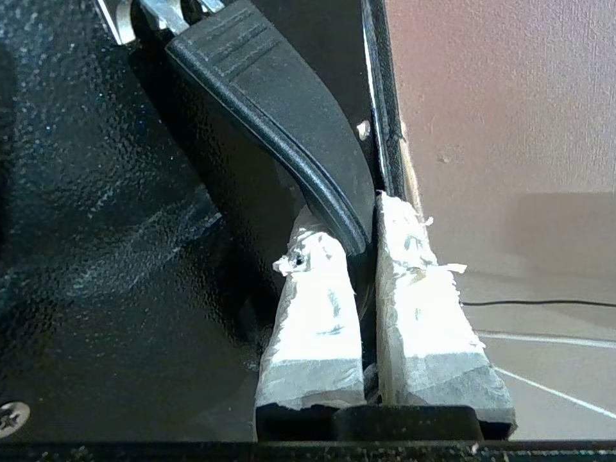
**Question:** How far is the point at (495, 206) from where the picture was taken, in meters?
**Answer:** 0.372

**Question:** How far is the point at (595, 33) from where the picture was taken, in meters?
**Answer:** 0.255

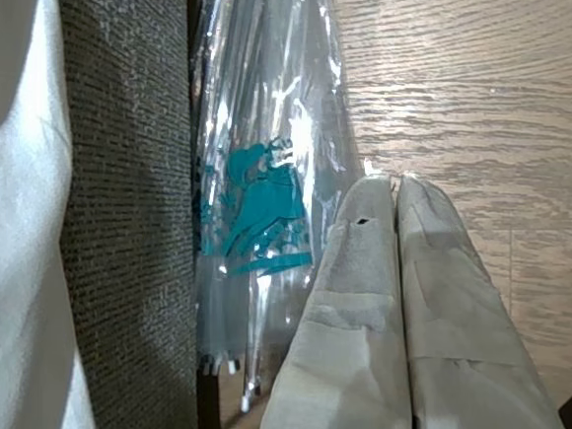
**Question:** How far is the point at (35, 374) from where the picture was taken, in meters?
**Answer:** 0.215

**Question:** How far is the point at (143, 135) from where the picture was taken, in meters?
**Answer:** 0.347

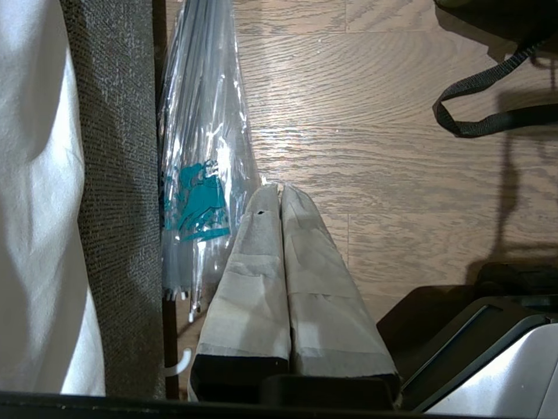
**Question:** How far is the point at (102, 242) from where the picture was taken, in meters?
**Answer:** 0.267

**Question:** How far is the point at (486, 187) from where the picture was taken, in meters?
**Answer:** 0.569

